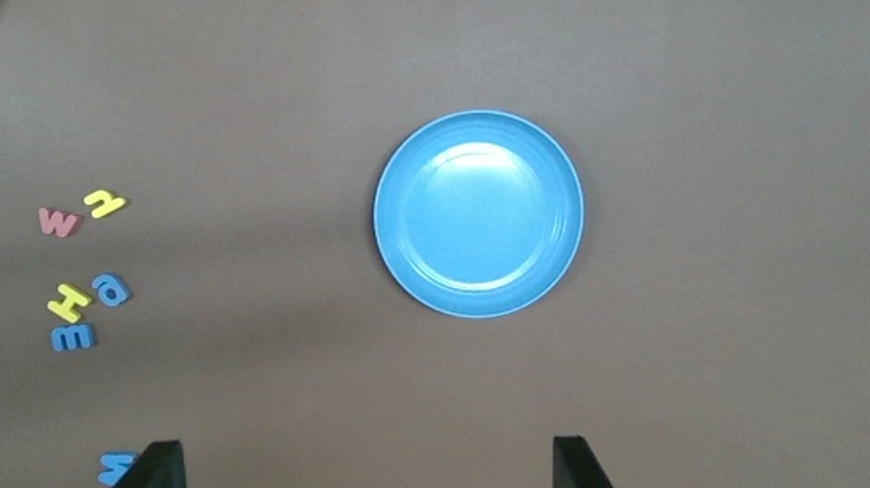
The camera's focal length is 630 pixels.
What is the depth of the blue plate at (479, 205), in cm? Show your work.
True span ≈ 19.6 cm
Edge pixels: (374, 214), (582, 214)
Span in the image = 582 - 374 = 208 px
Distance = focal length * true span / span in the image = 630 * 19.6 / 208 = 59.4 cm
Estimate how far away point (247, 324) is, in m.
0.62
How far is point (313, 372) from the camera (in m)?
0.62
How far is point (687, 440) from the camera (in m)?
0.64
